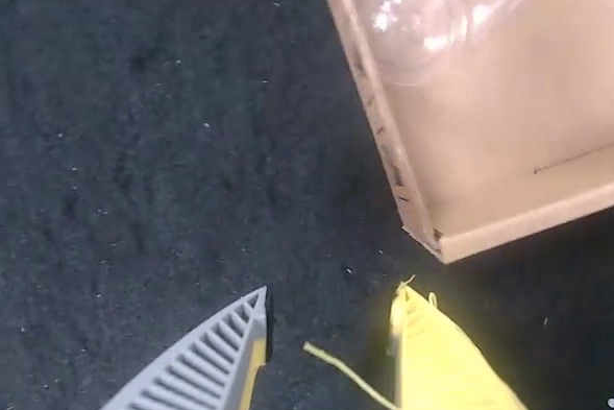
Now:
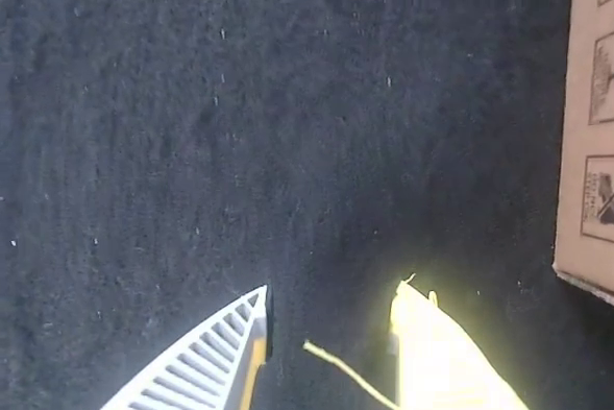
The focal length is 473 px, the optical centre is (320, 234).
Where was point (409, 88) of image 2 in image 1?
[227, 125]
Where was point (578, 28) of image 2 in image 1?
[341, 31]
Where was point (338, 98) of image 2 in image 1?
[173, 153]
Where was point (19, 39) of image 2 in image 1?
out of view
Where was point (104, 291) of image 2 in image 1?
[44, 369]
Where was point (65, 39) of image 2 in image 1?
out of view
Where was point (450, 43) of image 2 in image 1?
[247, 78]
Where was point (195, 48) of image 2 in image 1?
[47, 152]
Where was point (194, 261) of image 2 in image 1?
[105, 322]
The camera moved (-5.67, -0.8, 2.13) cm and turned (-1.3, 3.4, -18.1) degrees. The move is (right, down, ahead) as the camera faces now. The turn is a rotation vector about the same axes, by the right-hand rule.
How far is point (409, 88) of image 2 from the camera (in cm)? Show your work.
Same point in image 1: (227, 125)
Lens distortion: small
With the camera's turn undone = (227, 125) rotated by (1.3, -3.4, 18.1) degrees = (238, 84)
Disparity in x = 238 − 409 = -171 px
Pixels from centre = 238 − 320 = -82 px
Depth = (focal length × move right − pixels from centre × move ahead) ÷ disparity = (473 × (-5.67) − (-82) × 2.13) ÷ (-171) = (-2681.91 − (-174.66)) ÷ (-171) = -2507.25 ÷ (-171) = 14.7 cm
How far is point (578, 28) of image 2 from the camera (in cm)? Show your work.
Same point in image 1: (341, 31)
Lens distortion: small
With the camera's turn undone = (341, 31) rotated by (1.3, -3.4, 18.1) degrees = (377, 32)
Disparity in x = 377 − 578 = -201 px
Pixels from centre = 377 − 320 = 57 px
Depth = (focal length × move right − pixels from centre × move ahead) ÷ disparity = (473 × (-5.67) − 57 × 2.13) ÷ (-201) = (-2681.91 − 121.41) ÷ (-201) = -2803.32 ÷ (-201) = 13.9 cm
